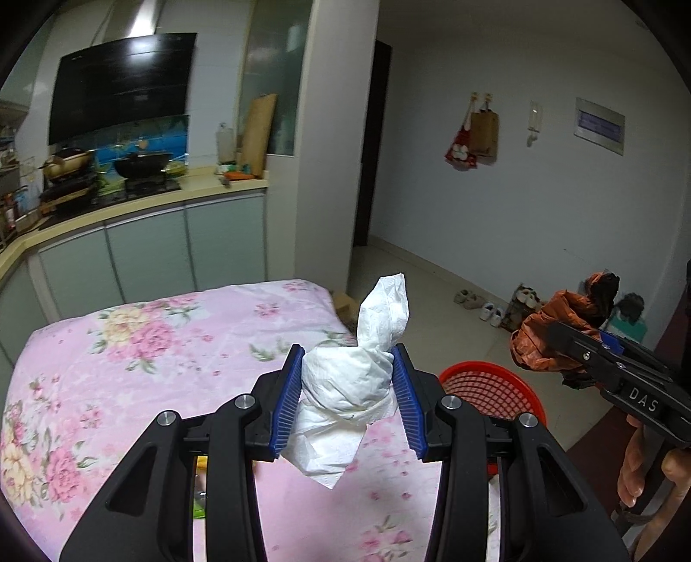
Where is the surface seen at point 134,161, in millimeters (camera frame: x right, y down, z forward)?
(-867, -518, 747)

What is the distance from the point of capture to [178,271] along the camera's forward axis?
1009 mm

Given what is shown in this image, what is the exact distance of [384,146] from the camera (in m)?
2.166

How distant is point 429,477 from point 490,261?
6.301 ft

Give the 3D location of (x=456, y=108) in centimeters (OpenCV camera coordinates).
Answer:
(84.6, -134.8, 155.3)

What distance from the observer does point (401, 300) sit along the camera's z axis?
0.411 ft

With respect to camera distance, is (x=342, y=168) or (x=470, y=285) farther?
(x=470, y=285)

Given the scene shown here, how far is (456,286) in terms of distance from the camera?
2.055 metres

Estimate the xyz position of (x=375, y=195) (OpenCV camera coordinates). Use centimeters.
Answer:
(29.1, -88.3, 245.1)

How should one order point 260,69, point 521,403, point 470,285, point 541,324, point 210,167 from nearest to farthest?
point 541,324, point 521,403, point 260,69, point 210,167, point 470,285

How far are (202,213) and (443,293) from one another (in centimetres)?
170.4

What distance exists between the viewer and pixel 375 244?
261.4 centimetres

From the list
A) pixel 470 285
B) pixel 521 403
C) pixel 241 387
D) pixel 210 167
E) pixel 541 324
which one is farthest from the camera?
pixel 470 285

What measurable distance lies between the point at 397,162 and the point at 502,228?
107.8 cm

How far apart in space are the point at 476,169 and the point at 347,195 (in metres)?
1.185

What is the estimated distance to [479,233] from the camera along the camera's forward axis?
5.915 ft

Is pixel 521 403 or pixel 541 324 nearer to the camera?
pixel 541 324

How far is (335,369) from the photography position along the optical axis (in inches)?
4.02

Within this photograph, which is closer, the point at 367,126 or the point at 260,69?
the point at 260,69

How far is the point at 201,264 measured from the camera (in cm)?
107.9

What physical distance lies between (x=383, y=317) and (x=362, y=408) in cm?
4.1

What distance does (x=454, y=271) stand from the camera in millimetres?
2067

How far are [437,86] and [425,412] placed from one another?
2.331m
